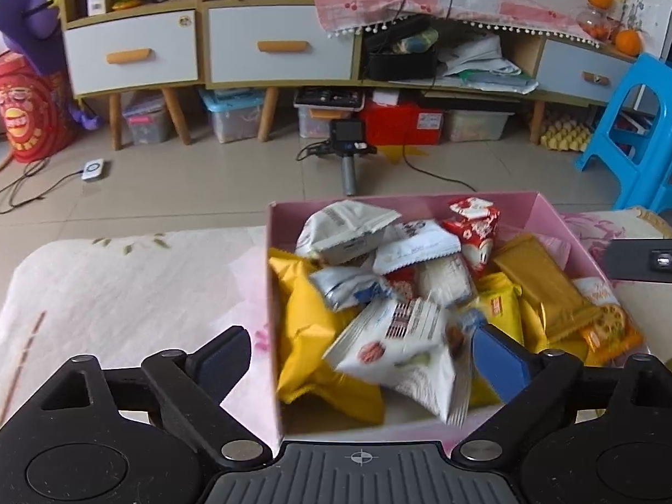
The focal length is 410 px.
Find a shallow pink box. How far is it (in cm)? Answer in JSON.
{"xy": [310, 420], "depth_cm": 20.6}
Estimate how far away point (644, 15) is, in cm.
103.7
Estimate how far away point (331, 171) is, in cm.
101.9
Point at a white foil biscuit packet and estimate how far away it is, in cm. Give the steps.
Position in the image: (346, 230)
Endpoints: (305, 223), (381, 242)
Apparent size = √((381 - 305)² + (242 - 223)²) = 78 px
True size ≈ 5.2 cm
Depth = focal length · true size / apparent size = 410 · 5.2 / 78 = 27.3 cm
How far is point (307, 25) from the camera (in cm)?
88.0
